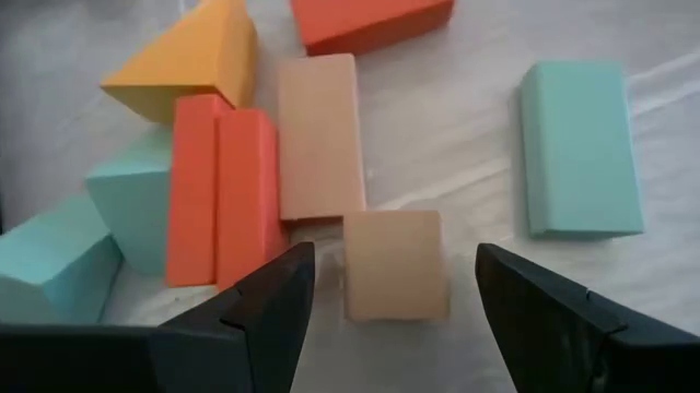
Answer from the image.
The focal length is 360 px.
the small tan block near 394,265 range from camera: 10.9cm
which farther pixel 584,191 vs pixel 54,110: Pixel 54,110
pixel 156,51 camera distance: 12.9cm
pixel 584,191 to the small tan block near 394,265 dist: 7.1cm
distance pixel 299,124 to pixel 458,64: 7.2cm
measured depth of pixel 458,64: 14.7cm
